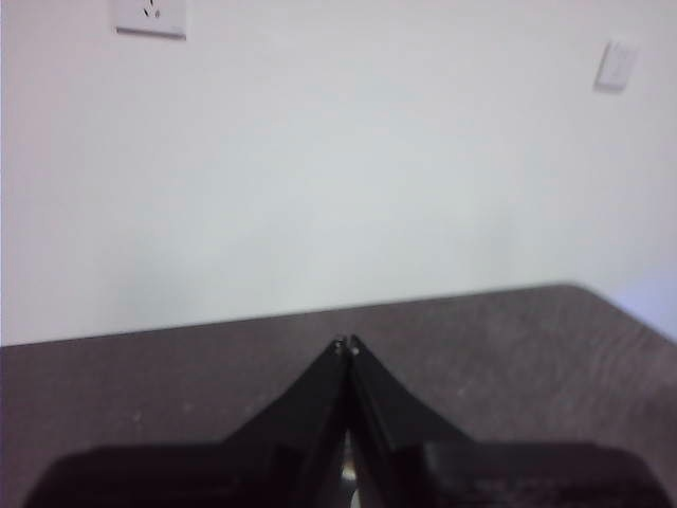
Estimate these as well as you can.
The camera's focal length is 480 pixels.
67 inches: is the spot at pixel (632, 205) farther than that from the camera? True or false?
False.
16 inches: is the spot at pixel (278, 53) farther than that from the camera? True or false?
True.
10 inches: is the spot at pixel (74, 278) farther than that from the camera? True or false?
True.
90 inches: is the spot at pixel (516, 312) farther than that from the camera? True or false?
False.
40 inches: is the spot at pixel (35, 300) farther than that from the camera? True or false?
False.
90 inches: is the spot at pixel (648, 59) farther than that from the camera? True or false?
False.
